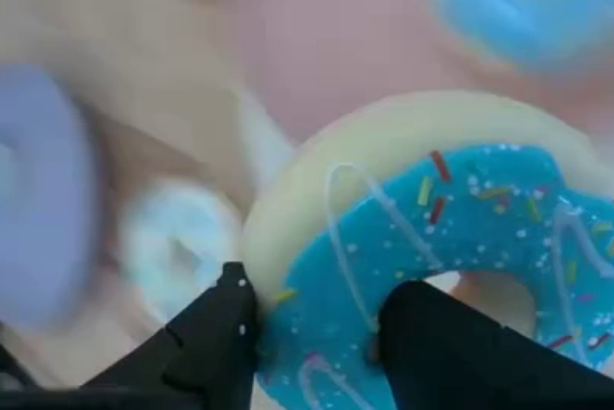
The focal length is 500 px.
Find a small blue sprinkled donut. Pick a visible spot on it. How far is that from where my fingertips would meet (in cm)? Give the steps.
Where the fingertips would meet: pixel (315, 282), depth ≈ 10.9 cm
Small blue sprinkled donut: pixel (446, 183), depth ≈ 8.0 cm
Forward = object depth − fingertip depth = 8.0 − 10.9 = -2.9 cm
Right of the fingertips ≈ 1.8 cm
Down from the fingertips ≈ -2.1 cm
Distance = √(forward² + right² + down²) = √((-2.9)² + 1.8² + (-2.1)²) = 4.0 cm
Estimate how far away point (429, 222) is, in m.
0.082
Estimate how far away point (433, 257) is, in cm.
8.5
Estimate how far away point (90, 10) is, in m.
0.357
